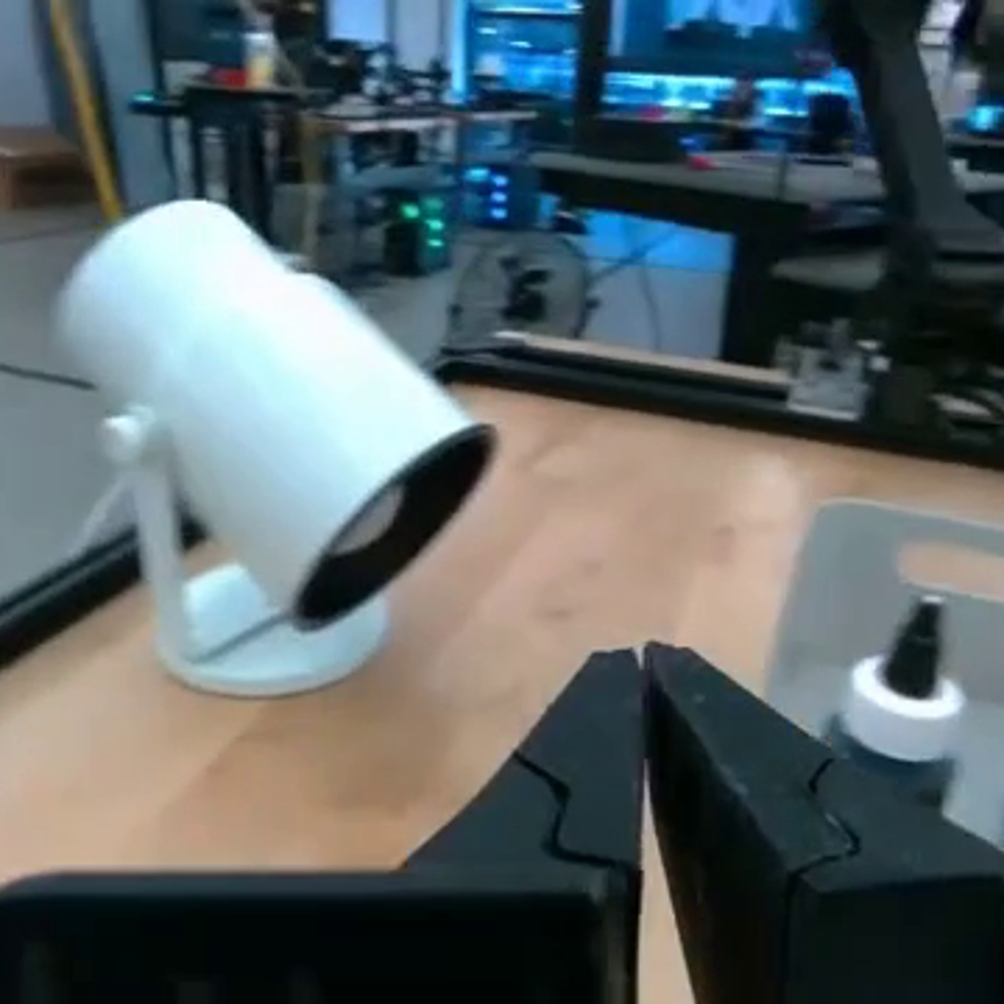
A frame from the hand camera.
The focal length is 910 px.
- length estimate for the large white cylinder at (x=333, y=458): 17.3 cm.
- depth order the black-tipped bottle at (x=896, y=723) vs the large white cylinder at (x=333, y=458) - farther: The large white cylinder.
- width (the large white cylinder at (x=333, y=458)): 9.5 cm.
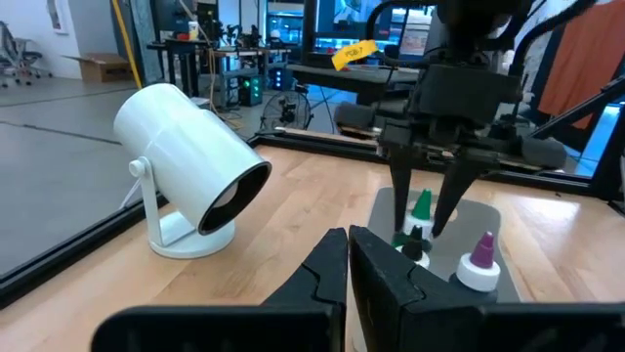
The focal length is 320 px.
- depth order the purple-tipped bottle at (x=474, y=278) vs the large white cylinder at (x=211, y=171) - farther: The large white cylinder.
